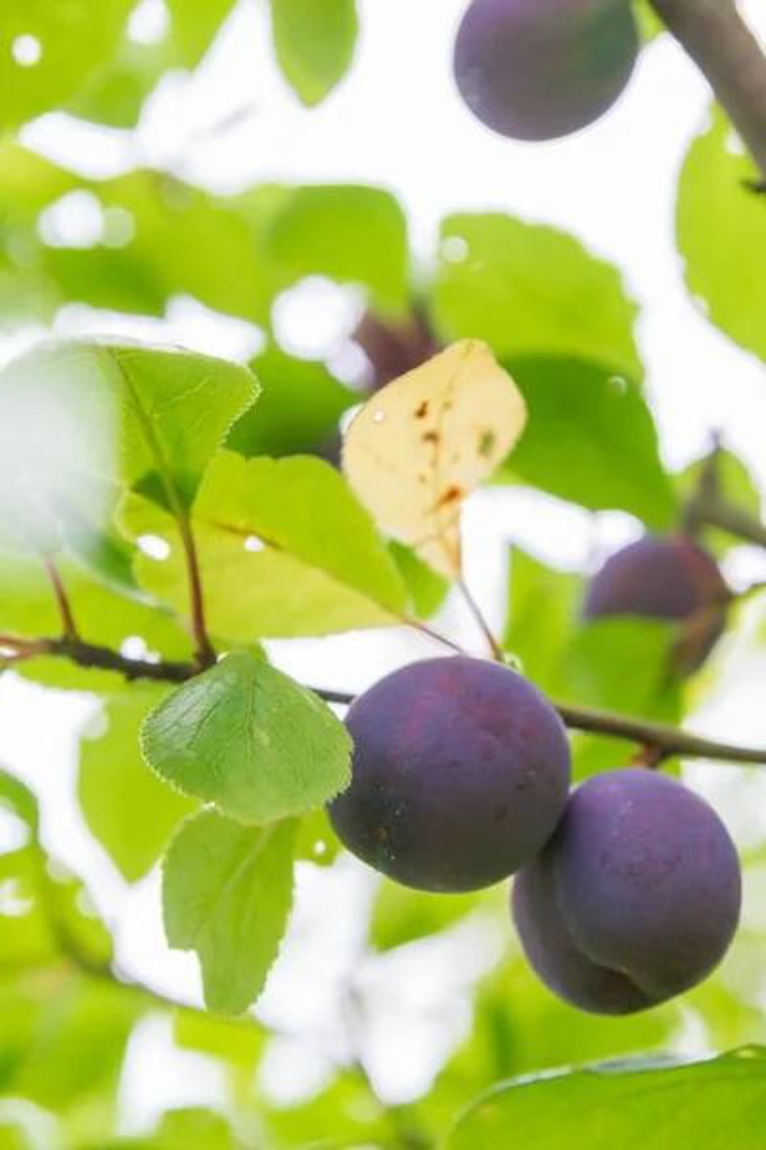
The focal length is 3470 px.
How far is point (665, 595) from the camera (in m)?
0.656
